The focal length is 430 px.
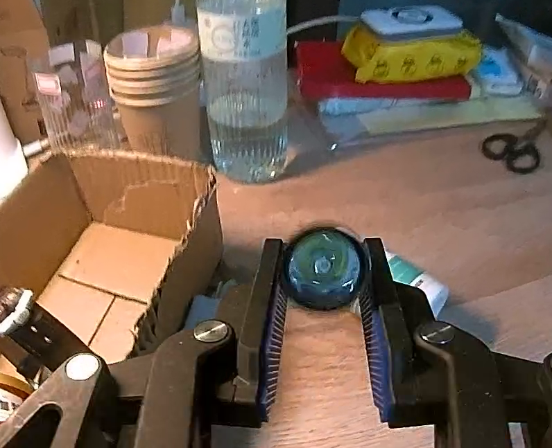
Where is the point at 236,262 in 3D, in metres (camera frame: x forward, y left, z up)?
(0.286, 0.027, -0.026)

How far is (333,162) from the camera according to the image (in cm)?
36.2

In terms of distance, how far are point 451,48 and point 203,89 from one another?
0.25 metres

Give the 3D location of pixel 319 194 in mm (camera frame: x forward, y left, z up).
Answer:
(333, -34, 23)

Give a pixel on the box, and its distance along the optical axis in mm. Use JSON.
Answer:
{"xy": [148, 185], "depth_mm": 267}

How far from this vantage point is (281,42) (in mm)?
272

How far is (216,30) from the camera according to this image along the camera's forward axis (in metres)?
0.25

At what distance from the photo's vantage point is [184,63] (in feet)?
0.90

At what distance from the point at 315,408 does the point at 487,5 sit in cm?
66.6

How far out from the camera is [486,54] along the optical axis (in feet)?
1.44

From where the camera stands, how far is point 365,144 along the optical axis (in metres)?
0.38

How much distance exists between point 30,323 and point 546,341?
276 mm

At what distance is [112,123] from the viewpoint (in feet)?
1.07

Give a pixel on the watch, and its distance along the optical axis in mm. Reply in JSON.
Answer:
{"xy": [5, 308], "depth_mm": 148}

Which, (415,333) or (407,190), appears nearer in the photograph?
(415,333)

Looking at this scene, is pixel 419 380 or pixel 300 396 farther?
pixel 300 396

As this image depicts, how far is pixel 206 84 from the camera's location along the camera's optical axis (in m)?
0.29

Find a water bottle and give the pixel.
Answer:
(245, 32)

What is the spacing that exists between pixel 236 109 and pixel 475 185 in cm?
20.6

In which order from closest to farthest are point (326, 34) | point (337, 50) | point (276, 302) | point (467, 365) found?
point (467, 365), point (276, 302), point (337, 50), point (326, 34)
